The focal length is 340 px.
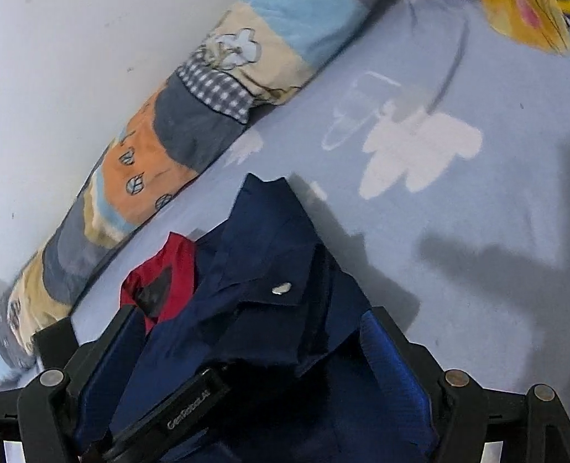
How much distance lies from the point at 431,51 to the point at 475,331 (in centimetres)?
33.3

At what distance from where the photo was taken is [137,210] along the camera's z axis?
0.617 m

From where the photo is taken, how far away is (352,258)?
0.295 metres

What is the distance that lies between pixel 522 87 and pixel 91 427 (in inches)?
14.89

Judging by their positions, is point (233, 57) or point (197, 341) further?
point (233, 57)

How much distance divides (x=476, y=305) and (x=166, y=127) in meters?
0.559

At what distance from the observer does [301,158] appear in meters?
0.422

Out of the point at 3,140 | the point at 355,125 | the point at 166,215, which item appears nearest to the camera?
the point at 355,125

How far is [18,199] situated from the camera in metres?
1.000

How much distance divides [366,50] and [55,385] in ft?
1.732

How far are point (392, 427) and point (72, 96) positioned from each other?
119.4cm

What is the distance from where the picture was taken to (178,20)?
34.90 inches

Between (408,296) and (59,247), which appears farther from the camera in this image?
(59,247)

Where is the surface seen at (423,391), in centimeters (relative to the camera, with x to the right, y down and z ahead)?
(3.5, 4.0, 7.3)

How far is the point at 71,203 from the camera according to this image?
109.7cm

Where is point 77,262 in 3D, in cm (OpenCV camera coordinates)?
(-45.7, 7.3, 64.7)

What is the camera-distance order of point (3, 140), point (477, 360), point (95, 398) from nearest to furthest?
1. point (95, 398)
2. point (477, 360)
3. point (3, 140)

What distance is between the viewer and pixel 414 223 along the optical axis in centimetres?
26.8

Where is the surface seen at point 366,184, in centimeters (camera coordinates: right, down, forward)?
(8.1, -4.5, 32.5)

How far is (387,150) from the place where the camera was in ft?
1.073

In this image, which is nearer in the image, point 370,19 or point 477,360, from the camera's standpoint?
point 477,360

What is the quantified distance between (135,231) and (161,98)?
286mm

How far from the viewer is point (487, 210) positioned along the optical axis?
22.7cm
